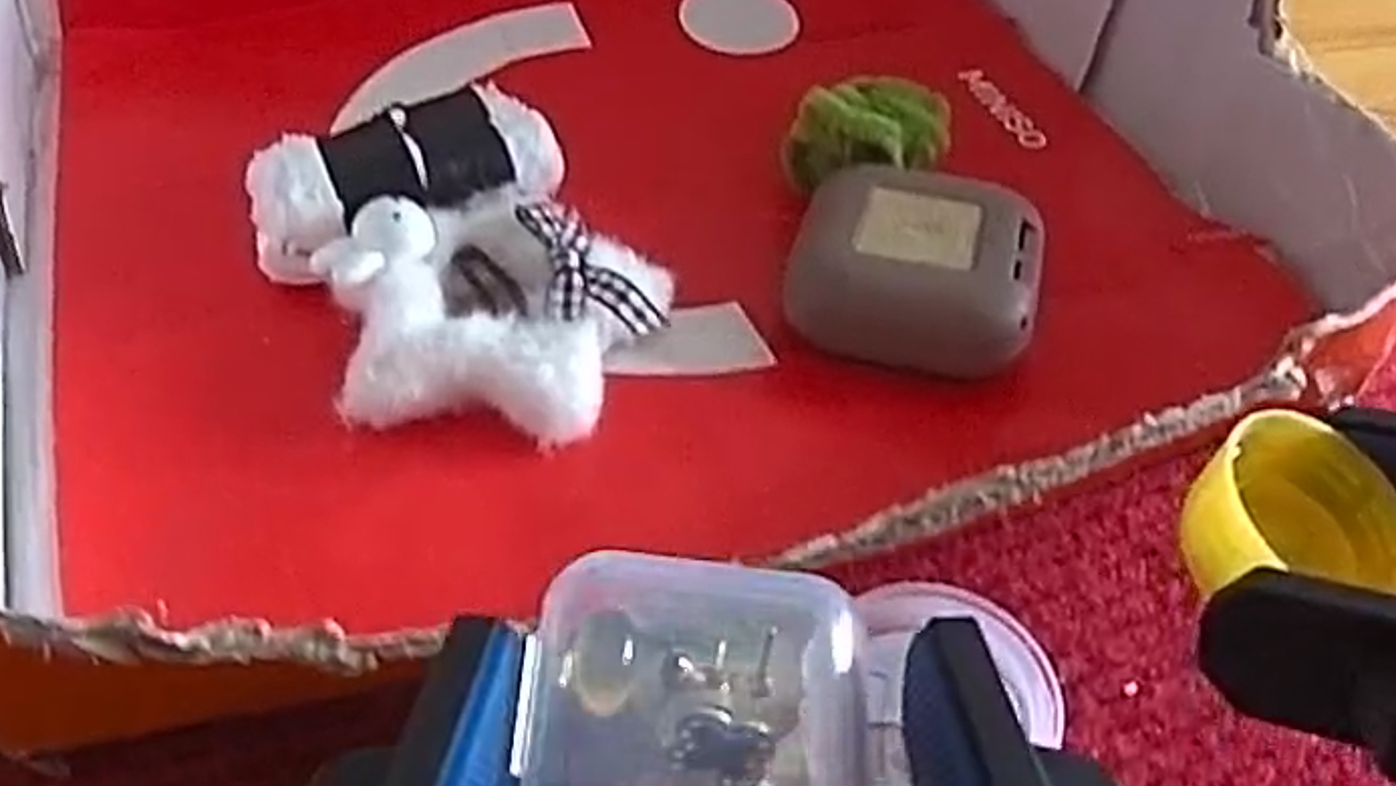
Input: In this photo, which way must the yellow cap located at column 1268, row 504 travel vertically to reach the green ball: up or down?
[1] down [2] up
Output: 2
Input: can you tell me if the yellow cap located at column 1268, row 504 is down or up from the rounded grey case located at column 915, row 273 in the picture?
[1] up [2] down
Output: 2
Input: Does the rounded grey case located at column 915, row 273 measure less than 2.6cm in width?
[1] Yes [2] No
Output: 2
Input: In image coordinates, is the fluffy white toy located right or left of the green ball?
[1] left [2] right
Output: 1
